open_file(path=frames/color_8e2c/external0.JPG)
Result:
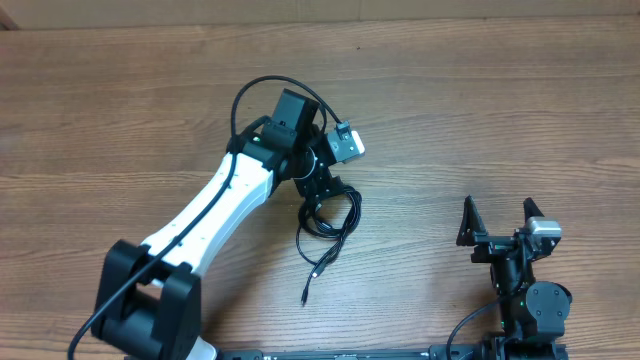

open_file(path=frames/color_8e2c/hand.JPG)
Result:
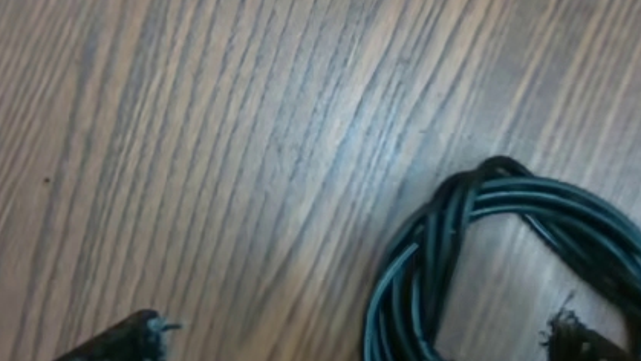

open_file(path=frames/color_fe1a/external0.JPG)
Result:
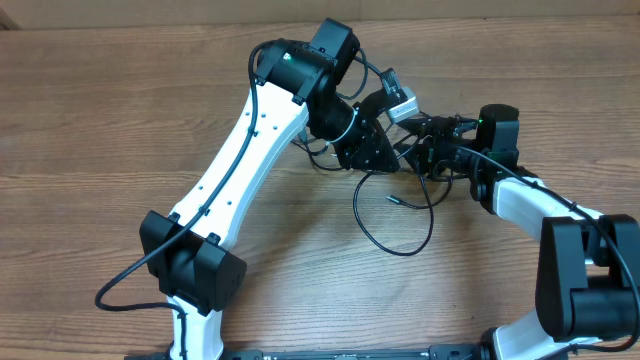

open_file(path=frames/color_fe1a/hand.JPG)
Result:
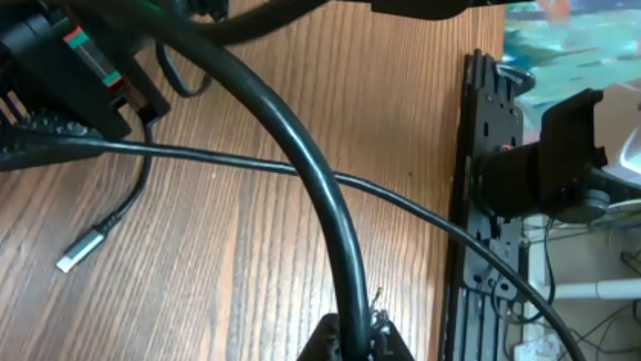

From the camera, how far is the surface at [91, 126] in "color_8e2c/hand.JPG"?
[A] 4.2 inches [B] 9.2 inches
B
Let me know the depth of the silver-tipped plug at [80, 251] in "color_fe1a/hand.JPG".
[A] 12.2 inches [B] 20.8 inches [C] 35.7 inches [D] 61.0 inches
A
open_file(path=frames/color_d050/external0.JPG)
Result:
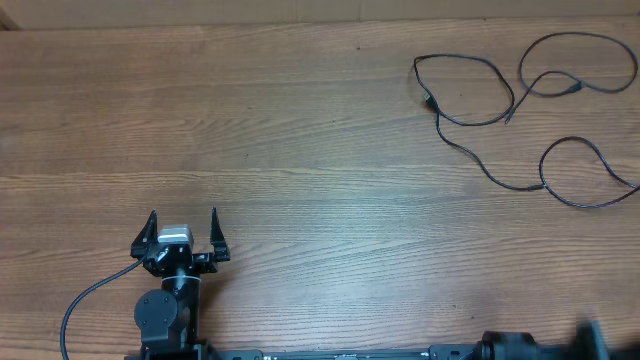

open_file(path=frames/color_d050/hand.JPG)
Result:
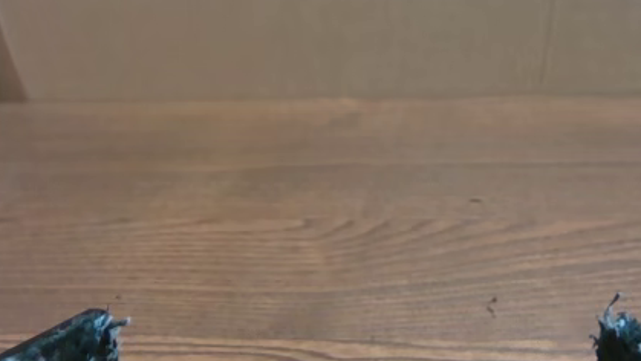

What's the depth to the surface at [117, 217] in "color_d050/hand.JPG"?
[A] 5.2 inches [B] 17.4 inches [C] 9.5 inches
B
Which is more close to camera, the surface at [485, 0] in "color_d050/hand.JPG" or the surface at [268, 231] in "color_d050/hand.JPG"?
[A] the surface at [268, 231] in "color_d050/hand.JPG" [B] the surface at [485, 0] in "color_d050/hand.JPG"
A
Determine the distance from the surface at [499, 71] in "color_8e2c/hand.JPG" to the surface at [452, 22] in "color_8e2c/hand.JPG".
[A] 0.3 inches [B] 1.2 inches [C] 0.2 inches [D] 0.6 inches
B
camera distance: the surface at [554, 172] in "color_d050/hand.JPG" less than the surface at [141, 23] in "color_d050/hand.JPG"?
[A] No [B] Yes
B
